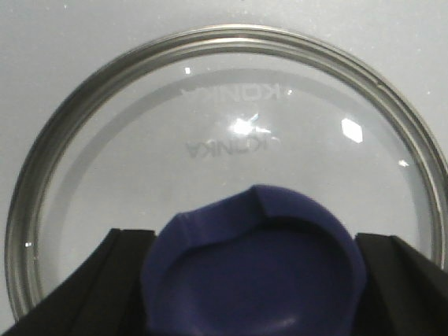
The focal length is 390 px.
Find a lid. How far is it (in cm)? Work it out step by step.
Position in the image: (203, 114)
Edge pixels: (18, 180), (434, 142)
Span in pixels = √((434 - 18)² + (180 - 142)²) = 418 px
True span ≈ 16.2 cm
Depth = focal length × true span / span in pixels = 390 × 16.2 / 418 = 15.1 cm
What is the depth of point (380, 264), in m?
0.096
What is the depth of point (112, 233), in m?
0.102
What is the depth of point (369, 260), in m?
0.097
